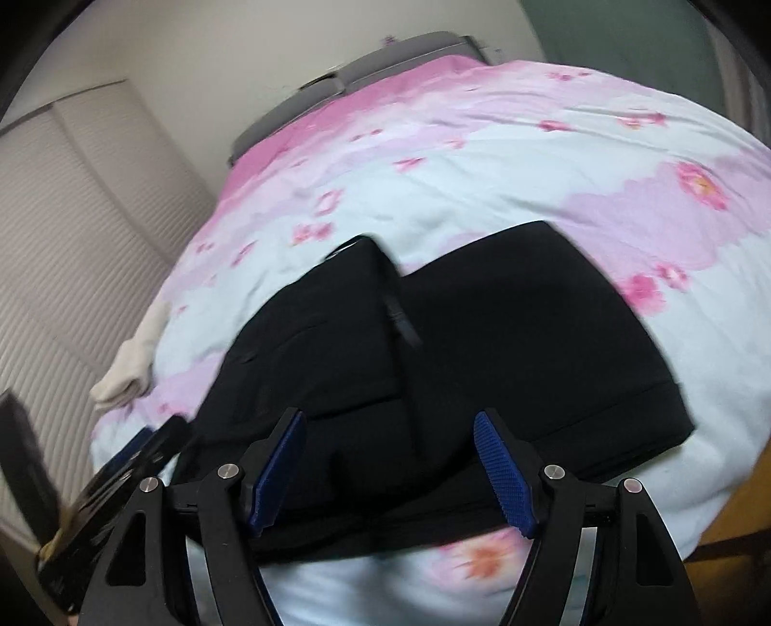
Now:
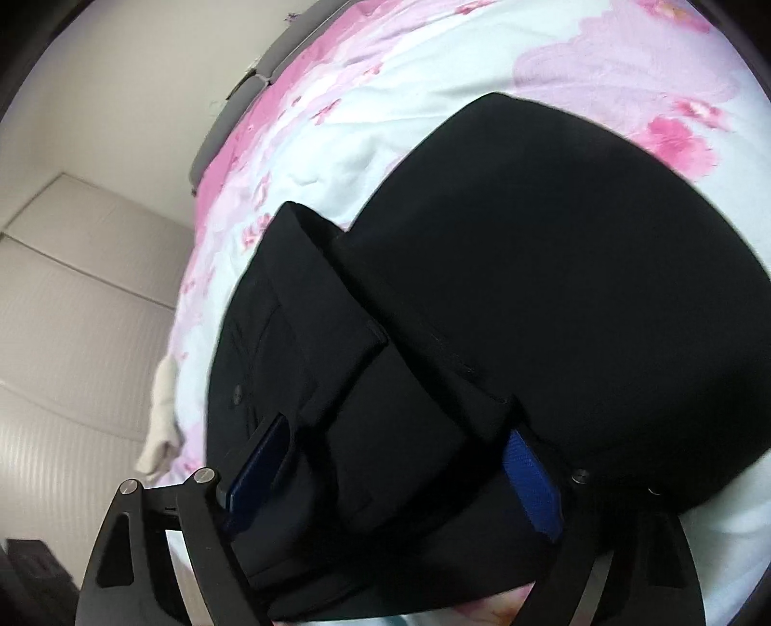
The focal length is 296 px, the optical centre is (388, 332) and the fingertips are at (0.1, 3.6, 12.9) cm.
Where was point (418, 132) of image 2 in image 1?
[484, 222]
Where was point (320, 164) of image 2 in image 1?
[396, 209]
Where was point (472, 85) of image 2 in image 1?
[531, 203]
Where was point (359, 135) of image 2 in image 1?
[436, 202]
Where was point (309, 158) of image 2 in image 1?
[386, 198]
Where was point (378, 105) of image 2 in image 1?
[457, 183]
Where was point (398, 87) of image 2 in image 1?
[476, 175]
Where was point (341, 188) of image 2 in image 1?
[409, 236]
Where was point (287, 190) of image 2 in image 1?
[358, 215]
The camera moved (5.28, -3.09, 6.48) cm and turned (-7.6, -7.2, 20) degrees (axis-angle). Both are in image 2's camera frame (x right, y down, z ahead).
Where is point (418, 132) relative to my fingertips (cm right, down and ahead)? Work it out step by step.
Match in image 1: (484, 222)
Lens distortion: significant, but it mostly cancels in the depth
Corrected for the turn = (484, 222) rotated by (7.6, 7.2, -20) degrees = (478, 132)
Shift in x = 478 - 418 = 60 px
Pixels from centre = 478 - 388 = 90 px
Depth = (focal length * move right - pixels from centre * move ahead) / shift = (296 * 5.28 - 90 * 6.48) / 60 = (1562.88 - 583.2) / 60 = 979.68 / 60 = 16.3 cm
Right of the camera ≈ 2.0 cm
Down from the camera ≈ -13.3 cm
Offset = (right, down, depth) - fingertips = (2.0, -13.3, 16.3) - (0.1, 3.6, 12.9) = (1.9, -16.9, 3.4) cm
Between the fingers? no
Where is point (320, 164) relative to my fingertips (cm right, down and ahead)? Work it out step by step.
Match in image 1: (396, 209)
Lens distortion: too large to triangulate
Depth by eye ≈ 23.4 cm
Right of the camera ≈ -6.2 cm
Down from the camera ≈ -15.3 cm
Offset = (right, down, depth) - fingertips = (-6.2, -15.3, 23.4) - (0.1, 3.6, 12.9) = (-6.3, -18.9, 10.5) cm
Between the fingers? no
